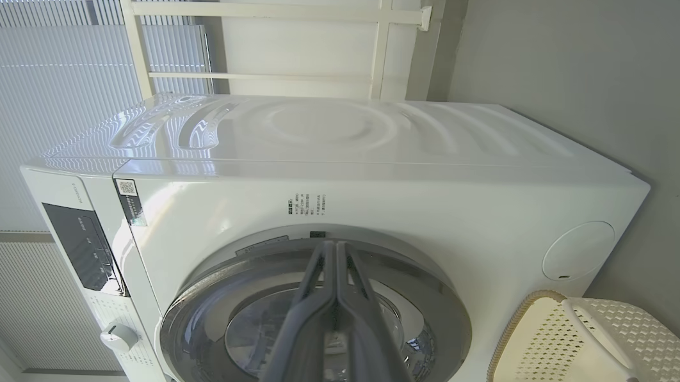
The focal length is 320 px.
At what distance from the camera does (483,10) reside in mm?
785

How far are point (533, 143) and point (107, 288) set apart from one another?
65.9cm

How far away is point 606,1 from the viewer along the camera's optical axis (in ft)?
1.505

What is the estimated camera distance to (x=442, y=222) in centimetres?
38.6

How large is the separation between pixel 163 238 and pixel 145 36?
861 millimetres

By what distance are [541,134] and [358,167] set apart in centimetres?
34.3

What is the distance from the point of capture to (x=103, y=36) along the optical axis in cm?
90.5

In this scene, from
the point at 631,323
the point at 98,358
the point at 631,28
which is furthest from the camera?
the point at 98,358

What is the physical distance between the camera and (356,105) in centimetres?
61.1

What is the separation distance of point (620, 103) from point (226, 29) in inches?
38.29

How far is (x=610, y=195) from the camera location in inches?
15.08

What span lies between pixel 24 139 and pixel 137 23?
0.648 m

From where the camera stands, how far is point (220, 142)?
16.71 inches

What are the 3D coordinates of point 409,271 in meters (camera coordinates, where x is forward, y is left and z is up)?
(0.358, -0.080, -0.093)

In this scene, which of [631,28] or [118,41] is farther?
[118,41]

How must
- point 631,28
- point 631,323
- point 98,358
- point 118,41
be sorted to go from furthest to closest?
1. point 98,358
2. point 118,41
3. point 631,28
4. point 631,323

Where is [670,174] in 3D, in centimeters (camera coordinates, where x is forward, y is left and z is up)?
(37.6, -40.0, 2.0)

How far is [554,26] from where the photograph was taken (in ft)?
1.848

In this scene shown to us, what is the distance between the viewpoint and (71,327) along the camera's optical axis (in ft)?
4.688

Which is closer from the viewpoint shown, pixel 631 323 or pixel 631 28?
pixel 631 323

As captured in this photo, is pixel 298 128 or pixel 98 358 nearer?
pixel 298 128

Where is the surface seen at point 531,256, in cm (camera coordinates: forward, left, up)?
(42.5, -25.8, -8.8)

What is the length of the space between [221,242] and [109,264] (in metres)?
0.162
